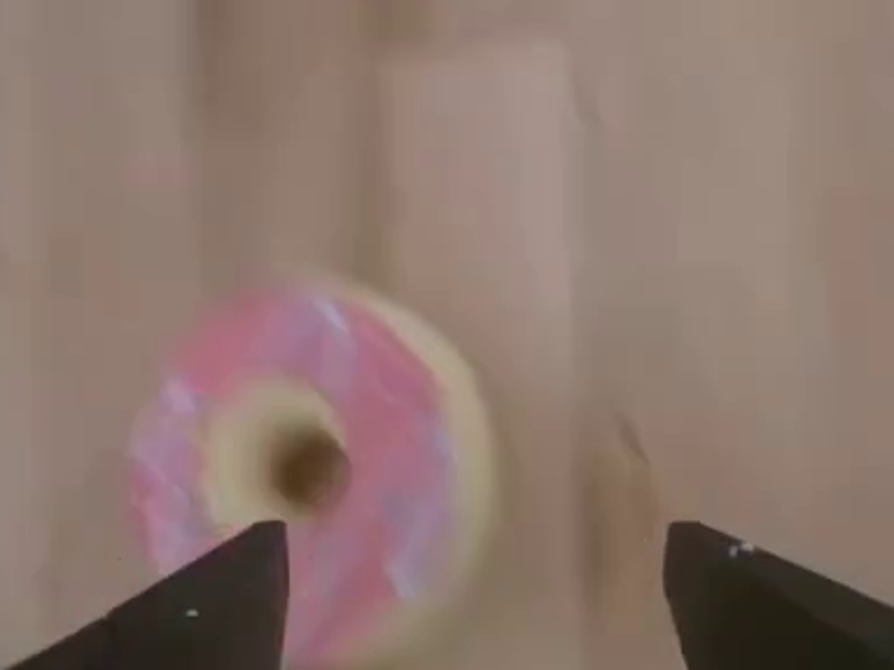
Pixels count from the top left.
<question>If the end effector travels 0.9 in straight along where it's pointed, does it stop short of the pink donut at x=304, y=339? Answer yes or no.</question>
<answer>Yes</answer>
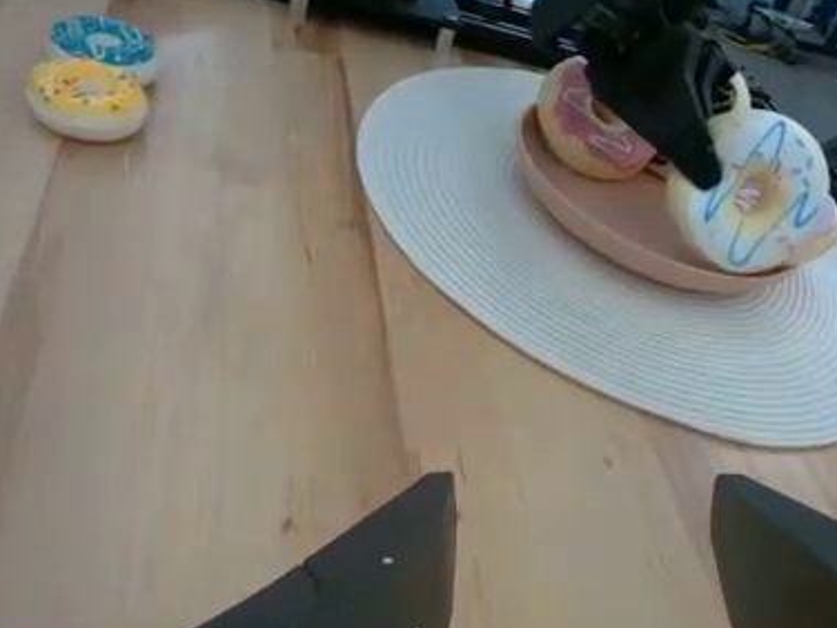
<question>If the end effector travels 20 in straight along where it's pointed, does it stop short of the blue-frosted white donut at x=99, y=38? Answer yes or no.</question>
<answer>No</answer>
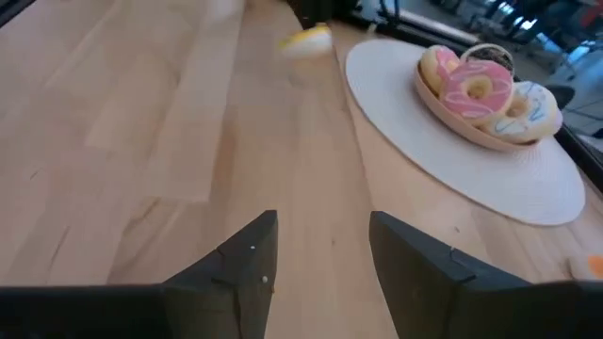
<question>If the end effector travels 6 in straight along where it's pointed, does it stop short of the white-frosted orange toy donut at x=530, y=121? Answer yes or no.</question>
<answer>Yes</answer>
